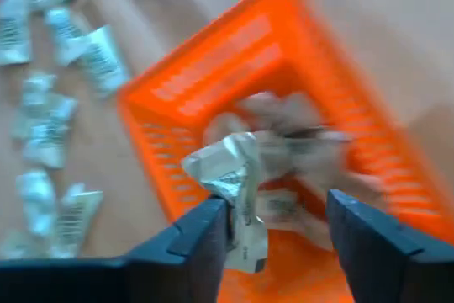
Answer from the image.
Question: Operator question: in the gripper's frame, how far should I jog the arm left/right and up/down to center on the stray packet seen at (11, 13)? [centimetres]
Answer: left by 24.5 centimetres, then up by 8.9 centimetres

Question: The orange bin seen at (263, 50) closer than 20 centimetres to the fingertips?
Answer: yes

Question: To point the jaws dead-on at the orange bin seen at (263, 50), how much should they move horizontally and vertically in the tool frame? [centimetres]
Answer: left by 0.6 centimetres, then up by 5.6 centimetres

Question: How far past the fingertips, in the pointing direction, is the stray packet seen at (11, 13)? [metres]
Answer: approx. 0.194 metres

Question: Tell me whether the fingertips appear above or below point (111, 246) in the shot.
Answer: above

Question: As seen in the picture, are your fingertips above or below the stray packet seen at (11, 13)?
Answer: below

